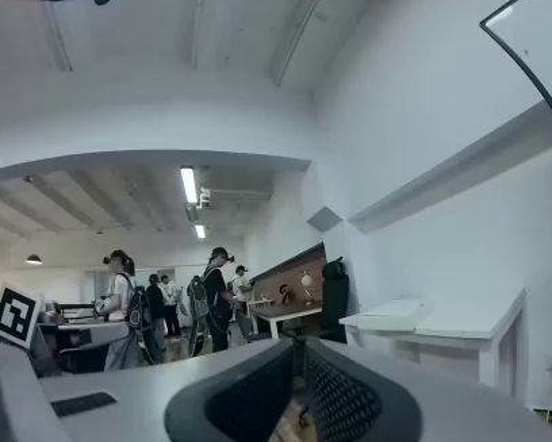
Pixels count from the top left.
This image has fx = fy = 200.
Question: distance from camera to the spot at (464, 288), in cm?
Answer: Roughly 83 cm.

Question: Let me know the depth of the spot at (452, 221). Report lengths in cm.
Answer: Roughly 94 cm from the viewpoint.

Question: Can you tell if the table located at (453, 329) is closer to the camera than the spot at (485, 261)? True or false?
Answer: true

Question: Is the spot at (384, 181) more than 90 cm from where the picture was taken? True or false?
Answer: true

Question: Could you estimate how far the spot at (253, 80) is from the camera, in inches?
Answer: Maybe 85 in.

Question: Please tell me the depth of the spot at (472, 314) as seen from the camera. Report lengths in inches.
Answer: Somewhere near 20 in.

